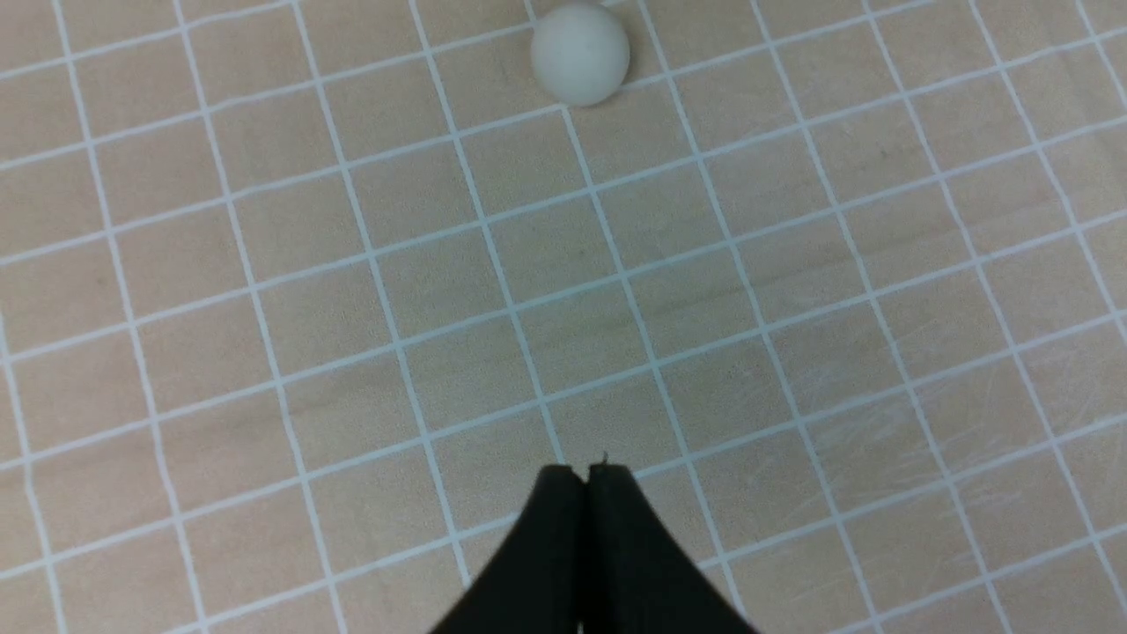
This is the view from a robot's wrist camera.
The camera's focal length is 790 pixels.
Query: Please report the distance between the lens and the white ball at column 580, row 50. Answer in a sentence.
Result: I'd estimate 12.1 in.
